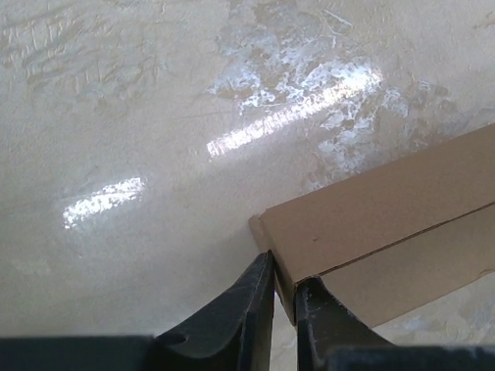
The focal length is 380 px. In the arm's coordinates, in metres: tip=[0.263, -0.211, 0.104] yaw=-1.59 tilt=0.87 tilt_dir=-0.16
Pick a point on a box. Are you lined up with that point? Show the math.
Box: at (412, 229)
Where the gripper would land if it went straight down: (266, 242)
Gap right in the image ≈ 0.032 m
Gap up in the image ≈ 0.016 m
Image right, in the arm's axes = (cos(yaw), sin(yaw)) = (cos(-1.59), sin(-1.59)) = (-0.019, -1.000)
Image up, in the arm's axes = (-sin(yaw), cos(yaw)) = (1.000, -0.019)
Move = gap right * image right + gap up * image up = 0.032 * (-0.019, -1.000) + 0.016 * (1.000, -0.019) = (0.015, -0.032) m
Target = tip + move = (0.263, -0.211) + (0.015, -0.032) = (0.278, -0.243) m
Length of the move = sqrt(0.015^2 + (-0.032)^2) = 0.035 m
Lined up (within 0.02 m)? 0.035 >= 0.02, so no
